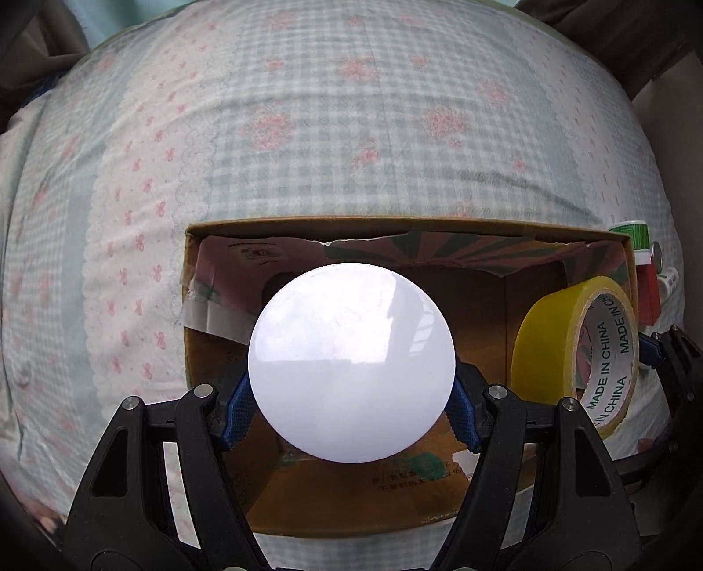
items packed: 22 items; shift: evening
Q1. Are the camera and the cardboard box at (413, 477) more than 20 cm apart? Return a boolean.
A1. False

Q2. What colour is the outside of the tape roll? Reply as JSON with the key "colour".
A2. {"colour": "yellow"}

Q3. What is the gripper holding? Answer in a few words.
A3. A smooth, round white object

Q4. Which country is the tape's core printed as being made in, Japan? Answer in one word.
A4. China

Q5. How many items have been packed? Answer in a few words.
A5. 22 items

